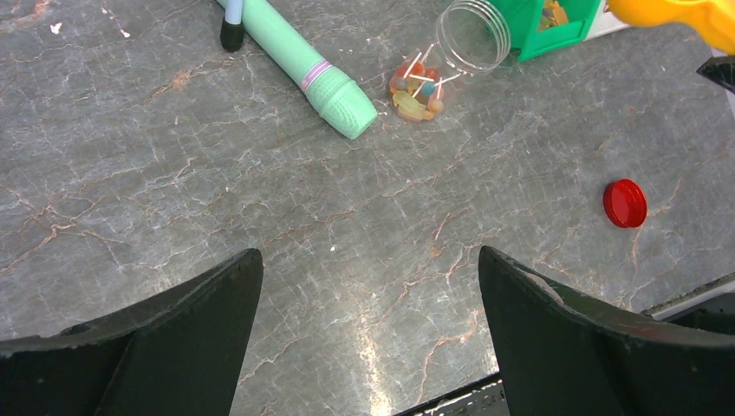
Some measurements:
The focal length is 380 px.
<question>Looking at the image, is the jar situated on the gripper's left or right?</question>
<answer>right</answer>
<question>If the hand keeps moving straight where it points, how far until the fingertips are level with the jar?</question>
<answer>20.5 centimetres</answer>
